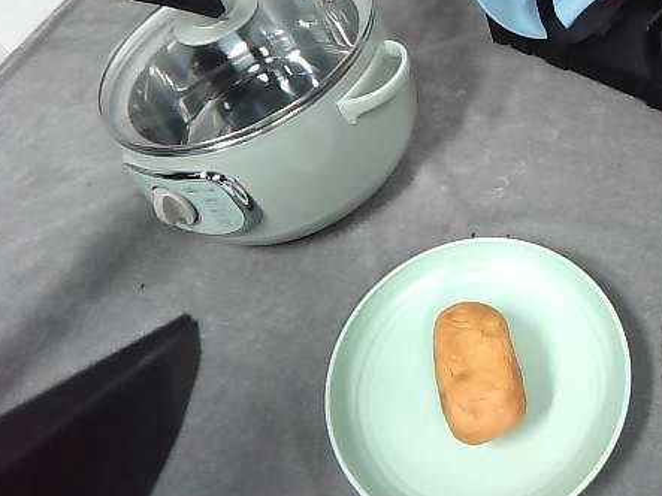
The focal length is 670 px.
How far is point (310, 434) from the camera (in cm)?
46.7
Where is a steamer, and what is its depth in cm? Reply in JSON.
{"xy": [278, 136], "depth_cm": 47.7}
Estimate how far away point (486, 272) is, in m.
0.498
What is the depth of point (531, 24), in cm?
62.4
